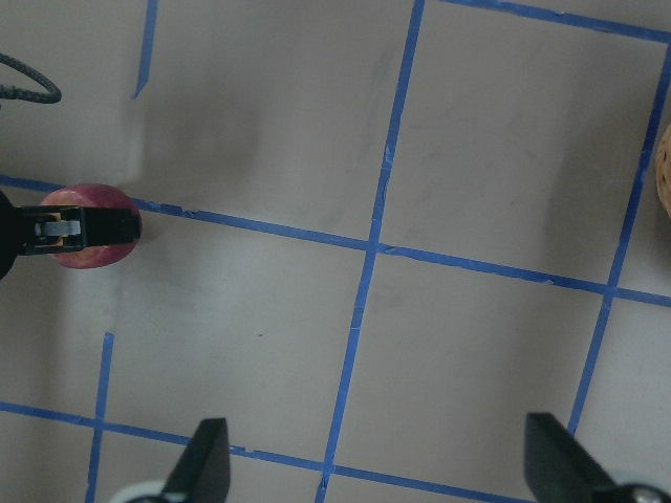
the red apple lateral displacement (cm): left by 22.4
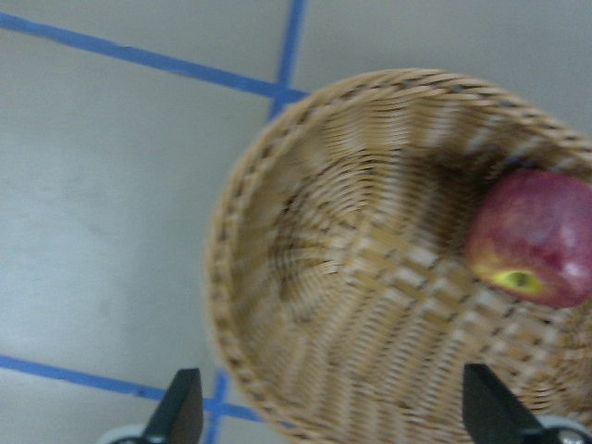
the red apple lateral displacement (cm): right by 12.1
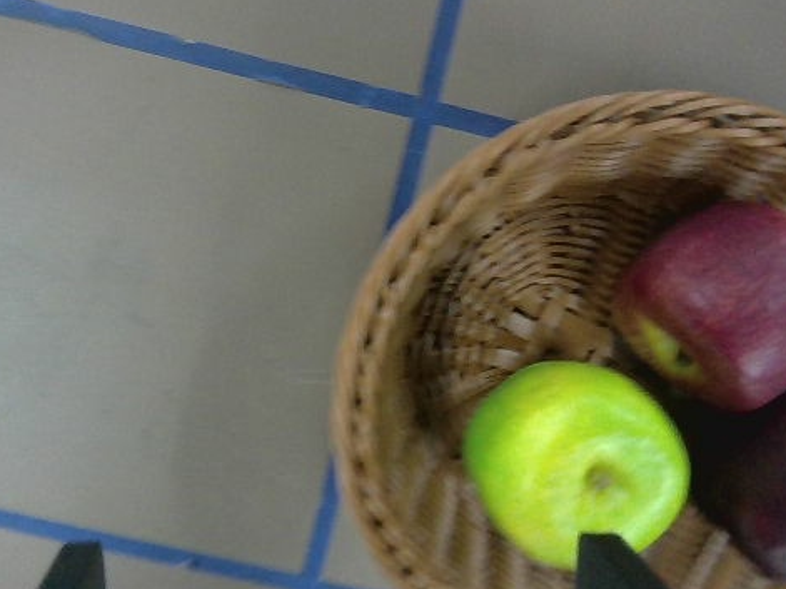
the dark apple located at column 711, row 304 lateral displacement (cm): right by 16.7
